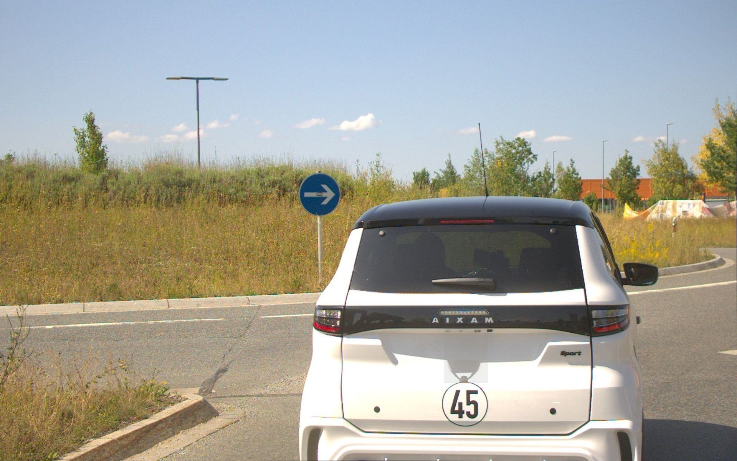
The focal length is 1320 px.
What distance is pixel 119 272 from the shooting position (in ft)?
61.5

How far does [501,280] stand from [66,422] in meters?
3.20

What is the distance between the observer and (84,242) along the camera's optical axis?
20.0 m

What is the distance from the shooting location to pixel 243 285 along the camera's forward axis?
17.7 metres

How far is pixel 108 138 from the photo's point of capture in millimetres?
26530

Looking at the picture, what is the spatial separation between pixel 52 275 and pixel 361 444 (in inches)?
525

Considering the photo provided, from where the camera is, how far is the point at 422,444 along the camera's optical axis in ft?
17.8

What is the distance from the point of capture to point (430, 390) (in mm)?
5445

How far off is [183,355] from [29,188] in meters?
11.9

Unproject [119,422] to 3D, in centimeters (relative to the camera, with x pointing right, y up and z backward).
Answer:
(-145, -115, -775)

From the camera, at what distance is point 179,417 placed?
8.09m

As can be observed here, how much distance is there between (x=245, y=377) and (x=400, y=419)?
4968mm

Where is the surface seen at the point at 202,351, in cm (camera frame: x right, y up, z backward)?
(-150, -114, -1202)

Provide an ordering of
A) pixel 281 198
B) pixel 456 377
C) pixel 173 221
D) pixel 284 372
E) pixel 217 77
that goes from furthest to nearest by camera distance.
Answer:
pixel 217 77
pixel 281 198
pixel 173 221
pixel 284 372
pixel 456 377

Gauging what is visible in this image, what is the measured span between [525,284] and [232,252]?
580 inches

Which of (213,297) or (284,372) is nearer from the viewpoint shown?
(284,372)

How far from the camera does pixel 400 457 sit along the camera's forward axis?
544 cm

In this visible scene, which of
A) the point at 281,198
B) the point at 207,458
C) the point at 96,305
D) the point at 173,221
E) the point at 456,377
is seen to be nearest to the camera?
the point at 456,377

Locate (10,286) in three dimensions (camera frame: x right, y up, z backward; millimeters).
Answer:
(-4593, -782, -16990)

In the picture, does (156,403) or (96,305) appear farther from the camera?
(96,305)

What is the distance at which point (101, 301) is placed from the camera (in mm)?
16162

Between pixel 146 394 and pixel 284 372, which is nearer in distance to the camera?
pixel 146 394

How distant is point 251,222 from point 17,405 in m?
14.0
